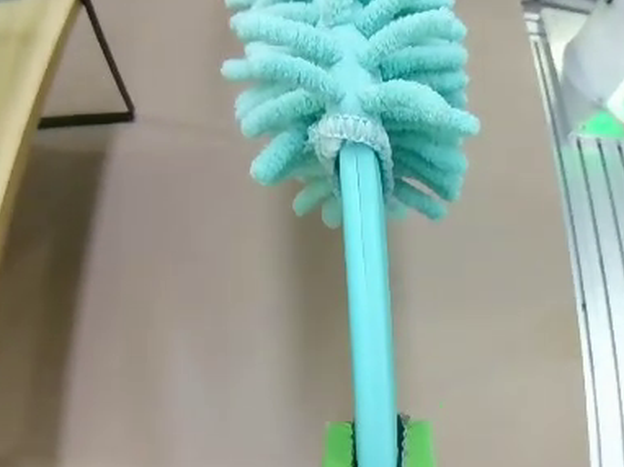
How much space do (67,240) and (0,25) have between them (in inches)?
7.63

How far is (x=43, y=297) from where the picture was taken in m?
0.464

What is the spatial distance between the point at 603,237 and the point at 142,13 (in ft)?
1.928

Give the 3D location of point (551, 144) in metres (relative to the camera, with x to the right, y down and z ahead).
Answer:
(0.225, -0.089, 0.526)

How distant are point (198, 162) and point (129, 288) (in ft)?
0.425

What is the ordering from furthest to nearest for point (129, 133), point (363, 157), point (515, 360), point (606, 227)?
1. point (606, 227)
2. point (129, 133)
3. point (515, 360)
4. point (363, 157)

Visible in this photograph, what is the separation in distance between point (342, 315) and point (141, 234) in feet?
0.604

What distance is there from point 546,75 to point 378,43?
0.694m

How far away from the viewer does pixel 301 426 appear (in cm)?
41.1

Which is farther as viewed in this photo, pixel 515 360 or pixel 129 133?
pixel 129 133

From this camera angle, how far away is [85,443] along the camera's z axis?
1.334 feet

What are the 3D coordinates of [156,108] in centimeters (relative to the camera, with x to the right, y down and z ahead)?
(-15.1, -12.3, 55.3)

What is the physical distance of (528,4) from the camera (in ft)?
6.453

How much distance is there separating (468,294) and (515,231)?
0.248ft

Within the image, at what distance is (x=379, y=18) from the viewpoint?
0.155 meters

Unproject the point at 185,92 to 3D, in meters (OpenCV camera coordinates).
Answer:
(-0.124, -0.140, 0.562)

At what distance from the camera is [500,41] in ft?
1.938

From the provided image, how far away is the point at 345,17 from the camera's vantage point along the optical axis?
0.156 meters

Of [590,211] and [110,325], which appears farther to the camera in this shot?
[590,211]

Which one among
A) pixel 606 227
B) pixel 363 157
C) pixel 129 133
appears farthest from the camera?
pixel 606 227

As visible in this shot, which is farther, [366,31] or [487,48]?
[487,48]

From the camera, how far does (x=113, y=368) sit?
43.4 cm

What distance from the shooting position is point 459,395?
16.47 inches
